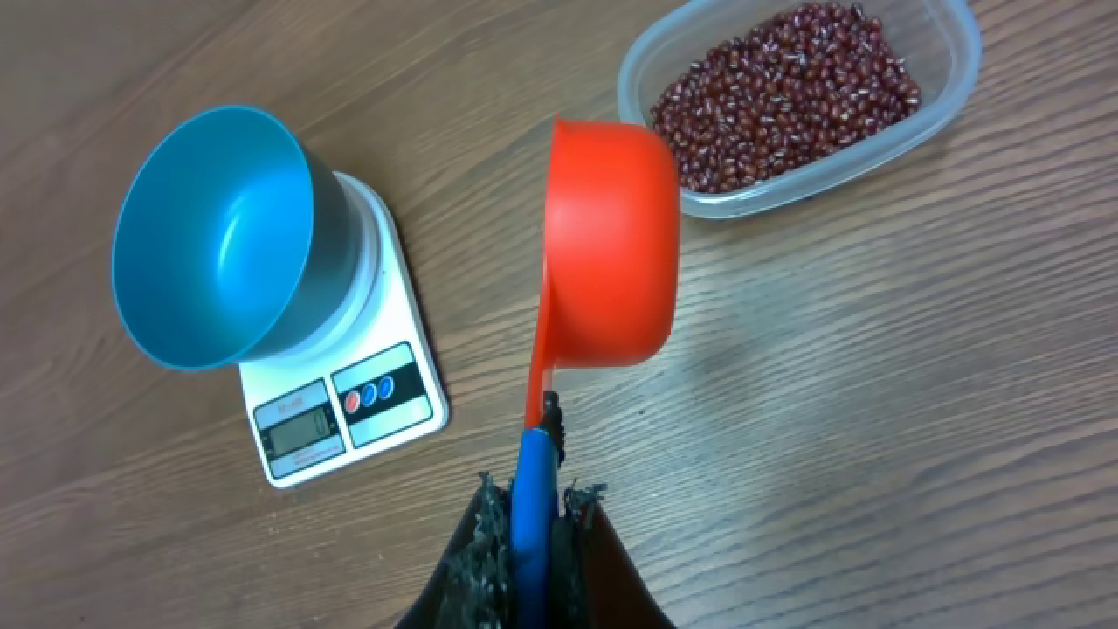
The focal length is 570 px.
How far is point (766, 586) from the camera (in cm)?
30.9
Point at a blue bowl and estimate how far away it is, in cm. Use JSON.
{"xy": [234, 245], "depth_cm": 42.0}
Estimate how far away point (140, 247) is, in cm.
38.3
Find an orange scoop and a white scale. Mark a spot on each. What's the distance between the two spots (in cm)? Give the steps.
Orange scoop: at (612, 207), depth: about 11.5 cm
White scale: at (343, 395), depth: about 39.5 cm
Difference across the image: about 17.8 cm
Depth difference = 39.5 - 11.5 = 28.0 cm
Straight-line distance = sqrt(difference across the image^2 + depth difference^2) = sqrt(17.8^2 + 28.0^2) = 33.2 cm
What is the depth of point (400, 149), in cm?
43.9
